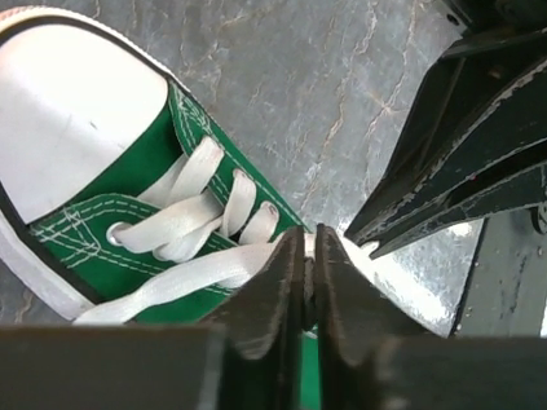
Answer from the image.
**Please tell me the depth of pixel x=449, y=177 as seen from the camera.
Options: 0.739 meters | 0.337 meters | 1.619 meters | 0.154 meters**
0.154 meters

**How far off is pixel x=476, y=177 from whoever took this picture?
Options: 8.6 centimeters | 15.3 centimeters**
15.3 centimeters

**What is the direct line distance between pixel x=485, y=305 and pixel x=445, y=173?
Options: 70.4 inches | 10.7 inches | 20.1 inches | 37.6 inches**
10.7 inches

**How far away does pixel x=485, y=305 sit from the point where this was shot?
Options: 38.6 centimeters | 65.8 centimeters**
38.6 centimeters

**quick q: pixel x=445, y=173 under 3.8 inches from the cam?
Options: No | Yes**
No

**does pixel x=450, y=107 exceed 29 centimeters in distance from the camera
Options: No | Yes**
No

